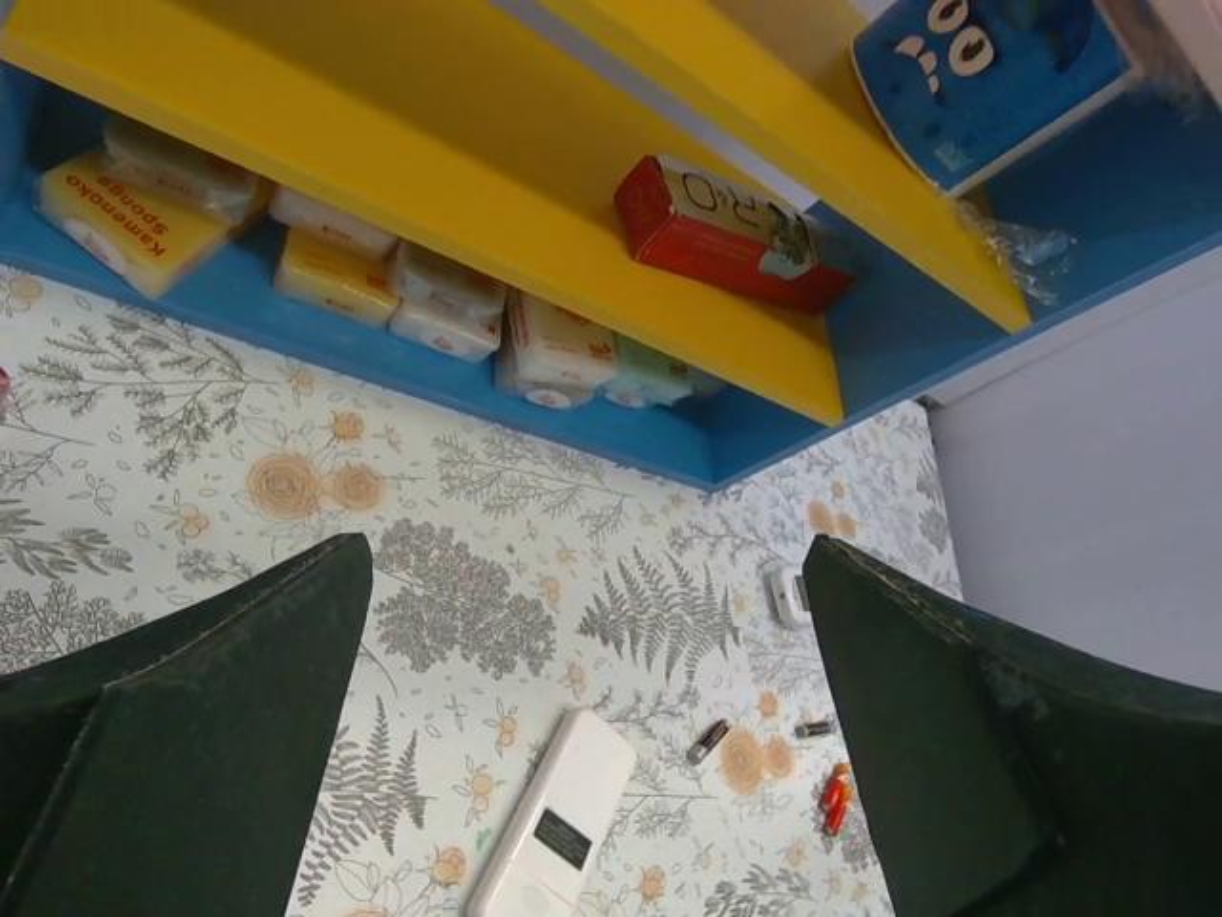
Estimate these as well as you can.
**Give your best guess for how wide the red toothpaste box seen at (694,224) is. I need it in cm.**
Maybe 6.0 cm.

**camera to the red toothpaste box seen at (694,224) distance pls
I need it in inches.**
Somewhere near 16.8 in.

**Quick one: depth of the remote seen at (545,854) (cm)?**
Estimated at 40.3 cm.

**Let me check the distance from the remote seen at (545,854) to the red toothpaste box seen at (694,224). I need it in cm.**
35.9 cm or so.

